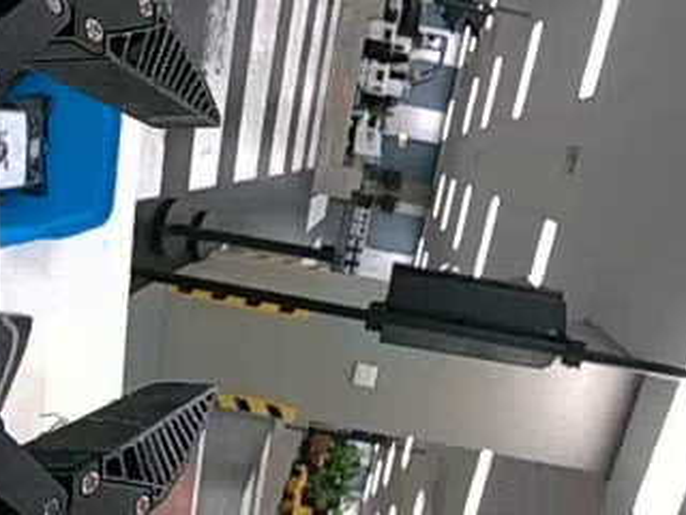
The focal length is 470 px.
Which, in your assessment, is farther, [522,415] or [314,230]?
[314,230]

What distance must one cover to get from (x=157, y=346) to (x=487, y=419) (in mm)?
1916

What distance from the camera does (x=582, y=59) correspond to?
454.2cm

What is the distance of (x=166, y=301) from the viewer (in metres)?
2.658

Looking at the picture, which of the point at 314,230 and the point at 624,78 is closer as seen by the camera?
the point at 624,78

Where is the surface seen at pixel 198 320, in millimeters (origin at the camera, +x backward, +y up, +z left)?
(-2666, -352, 797)

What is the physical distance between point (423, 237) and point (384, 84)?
148.50 inches

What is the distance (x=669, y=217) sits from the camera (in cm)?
254.5

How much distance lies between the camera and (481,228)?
23.490ft

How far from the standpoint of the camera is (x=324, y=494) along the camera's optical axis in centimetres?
1005.7

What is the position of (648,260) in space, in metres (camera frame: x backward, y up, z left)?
(-2.659, -0.020, -1.866)

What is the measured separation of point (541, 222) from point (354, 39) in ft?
13.379

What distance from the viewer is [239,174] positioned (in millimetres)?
3493

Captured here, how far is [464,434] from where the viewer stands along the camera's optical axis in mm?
2658

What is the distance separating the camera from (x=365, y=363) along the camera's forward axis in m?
2.618

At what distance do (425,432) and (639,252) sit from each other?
1.767 m

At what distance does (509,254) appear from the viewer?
218.35 inches

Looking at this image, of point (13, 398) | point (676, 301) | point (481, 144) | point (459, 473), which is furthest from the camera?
point (481, 144)

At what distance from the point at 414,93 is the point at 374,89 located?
6.545 ft

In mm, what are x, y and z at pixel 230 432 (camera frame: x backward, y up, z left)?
(-4860, -1789, 1137)

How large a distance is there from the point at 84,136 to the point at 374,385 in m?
2.394

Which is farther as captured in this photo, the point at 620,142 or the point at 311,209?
the point at 311,209

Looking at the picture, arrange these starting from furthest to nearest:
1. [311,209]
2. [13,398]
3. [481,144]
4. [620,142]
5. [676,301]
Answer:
[481,144] → [311,209] → [620,142] → [676,301] → [13,398]
